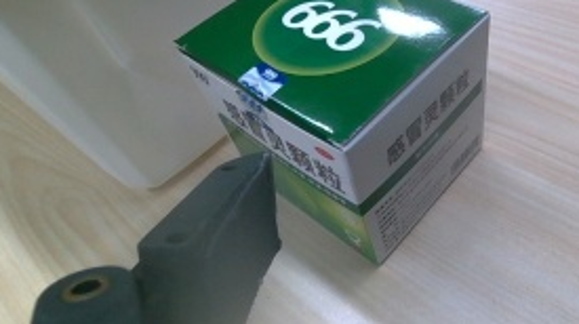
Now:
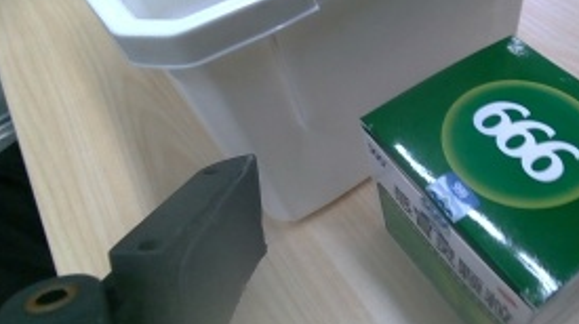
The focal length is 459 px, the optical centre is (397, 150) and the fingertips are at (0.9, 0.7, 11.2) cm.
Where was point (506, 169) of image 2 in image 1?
[312, 49]
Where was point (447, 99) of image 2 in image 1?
[258, 11]
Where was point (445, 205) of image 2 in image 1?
[256, 89]
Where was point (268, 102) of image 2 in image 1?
[69, 36]
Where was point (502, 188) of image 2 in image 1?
[309, 64]
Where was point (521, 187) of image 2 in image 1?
[327, 59]
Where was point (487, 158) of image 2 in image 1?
[295, 45]
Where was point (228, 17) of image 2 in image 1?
out of view
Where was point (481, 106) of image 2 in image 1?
[289, 8]
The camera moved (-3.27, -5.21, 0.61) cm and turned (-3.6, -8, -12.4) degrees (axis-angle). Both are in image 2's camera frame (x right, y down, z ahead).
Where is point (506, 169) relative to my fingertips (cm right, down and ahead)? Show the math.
Match in image 1: (312, 49)
Lens distortion: small
Without the rotation = (312, 49) rotated by (3.6, 8, 12.4) degrees = (402, 11)
Shift in y = 11 - 169 = -158 px
Pixels from centre = 11 - 150 = -139 px
Depth = (focal length × move down - pixels from centre × move ahead) / shift = (459 × (-5.21) - (-139) × 0.61) / (-158) = (-2391.39 - (-84.79)) / (-158) = -2306.6 / (-158) = 14.6 cm
Right of the camera = (x - centre x) × depth / focal length = (506 - 397) × 14.6 / 459 = 3.5 cm
Down from the camera = (y - centre y) × depth / focal length = (169 - 150) × 14.6 / 459 = 0.6 cm
Offset = (right, down, depth) - fingertips = (3.5, 0.6, 14.6) - (0.9, 0.7, 11.2) = (2.6, -0.1, 3.4) cm
Between the fingers? no
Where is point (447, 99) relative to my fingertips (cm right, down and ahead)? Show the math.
Match in image 1: (258, 11)
Lens distortion: small
Without the rotation = (258, 11) rotated by (3.6, 8, 12.4) degrees = (358, -37)
Shift in y = -37 - 99 = -136 px
Pixels from centre = -37 - 150 = -187 px
Depth = (focal length × move down - pixels from centre × move ahead) / shift = (459 × (-5.21) - (-187) × 0.61) / (-136) = (-2391.39 - (-114.07)) / (-136) = -2277.32 / (-136) = 16.7 cm
Right of the camera = (x - centre x) × depth / focal length = (447 - 397) × 16.7 / 459 = 1.8 cm
Down from the camera = (y - centre y) × depth / focal length = (99 - 150) × 16.7 / 459 = -1.9 cm
Offset = (right, down, depth) - fingertips = (1.8, -1.9, 16.7) - (0.9, 0.7, 11.2) = (0.9, -2.6, 5.5) cm
Between the fingers? no
